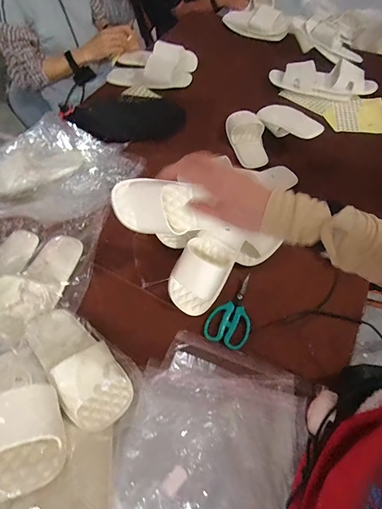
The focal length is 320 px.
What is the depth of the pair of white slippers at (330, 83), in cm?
101.1
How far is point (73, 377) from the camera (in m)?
0.505
